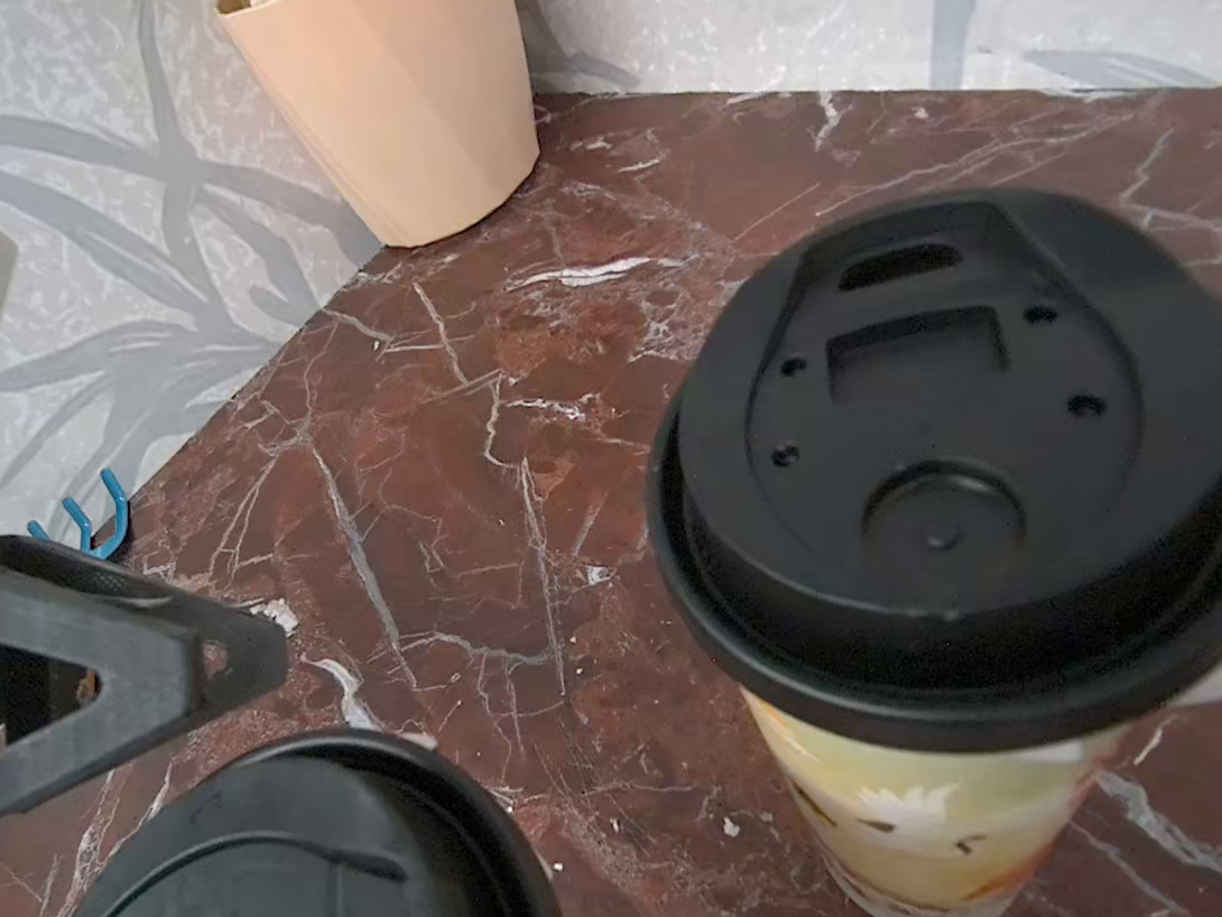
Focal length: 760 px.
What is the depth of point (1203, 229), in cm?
32.6
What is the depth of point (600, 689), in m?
0.319
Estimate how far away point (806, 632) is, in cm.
10.9
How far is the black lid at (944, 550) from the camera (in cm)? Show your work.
Real size ≈ 7.9 cm
Edge pixels: (847, 733), (1120, 220)
Apparent size = √((1120 - 847)² + (733 - 220)²) = 581 px
Depth = focal length · real size / apparent size = 760 · 7.9 / 581 = 10.3 cm
